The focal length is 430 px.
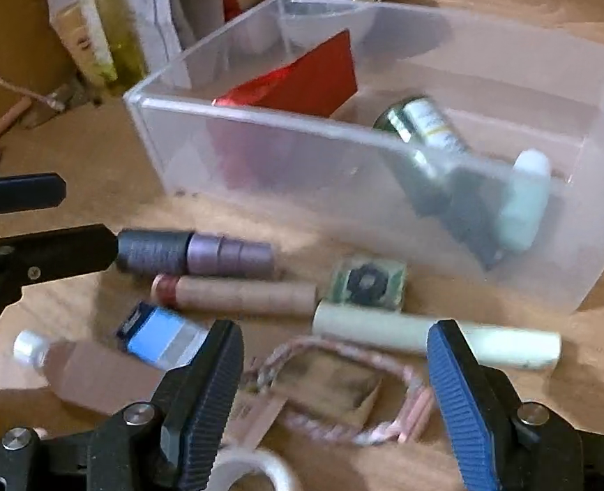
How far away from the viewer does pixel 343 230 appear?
0.222 m

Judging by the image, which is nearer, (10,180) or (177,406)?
(177,406)

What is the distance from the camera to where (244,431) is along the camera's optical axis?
0.154 meters

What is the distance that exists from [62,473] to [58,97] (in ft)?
1.604

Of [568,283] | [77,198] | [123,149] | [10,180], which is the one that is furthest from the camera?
[123,149]

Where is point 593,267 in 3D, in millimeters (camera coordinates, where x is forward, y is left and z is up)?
(151, -121, -11)

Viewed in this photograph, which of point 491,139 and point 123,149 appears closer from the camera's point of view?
point 491,139

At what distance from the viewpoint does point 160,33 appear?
33.7cm

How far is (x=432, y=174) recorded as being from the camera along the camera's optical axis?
160 mm

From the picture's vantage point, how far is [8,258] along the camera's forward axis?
12.1 centimetres

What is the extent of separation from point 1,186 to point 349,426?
202 millimetres

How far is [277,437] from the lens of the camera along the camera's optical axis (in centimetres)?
16.5

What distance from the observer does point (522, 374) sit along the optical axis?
0.163m

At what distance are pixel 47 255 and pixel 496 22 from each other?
0.915 feet

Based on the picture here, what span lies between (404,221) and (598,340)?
0.111 metres

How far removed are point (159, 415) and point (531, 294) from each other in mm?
173

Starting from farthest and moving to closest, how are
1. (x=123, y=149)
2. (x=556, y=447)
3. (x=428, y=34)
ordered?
(x=123, y=149)
(x=428, y=34)
(x=556, y=447)

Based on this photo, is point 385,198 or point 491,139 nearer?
point 385,198

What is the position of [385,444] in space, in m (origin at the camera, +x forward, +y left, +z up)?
(0.156, -0.032, -0.079)

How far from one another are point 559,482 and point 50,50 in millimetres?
586

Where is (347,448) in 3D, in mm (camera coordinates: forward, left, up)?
(158, -17, -81)

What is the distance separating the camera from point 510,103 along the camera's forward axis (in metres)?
0.269

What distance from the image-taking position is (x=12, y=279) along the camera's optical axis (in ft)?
0.399
